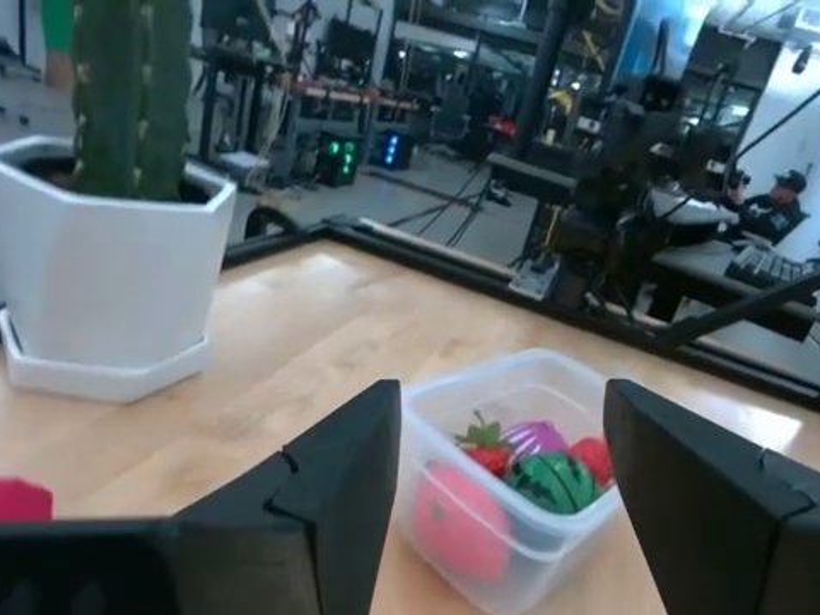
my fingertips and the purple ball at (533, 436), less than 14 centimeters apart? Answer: No
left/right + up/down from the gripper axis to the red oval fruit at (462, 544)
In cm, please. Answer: Left: 0.8 centimeters, down: 15.3 centimeters
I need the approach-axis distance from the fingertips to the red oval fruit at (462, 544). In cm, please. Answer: Approximately 12.9 centimeters
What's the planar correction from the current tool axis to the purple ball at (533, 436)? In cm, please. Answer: Right: 4.2 centimeters, down: 15.4 centimeters
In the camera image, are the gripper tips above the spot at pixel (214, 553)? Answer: Yes
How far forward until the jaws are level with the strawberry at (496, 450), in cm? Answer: Approximately 19.6 centimeters
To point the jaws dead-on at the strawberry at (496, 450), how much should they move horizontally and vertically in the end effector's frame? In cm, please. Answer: Right: 1.3 centimeters, down: 14.1 centimeters
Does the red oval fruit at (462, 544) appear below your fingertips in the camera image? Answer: Yes
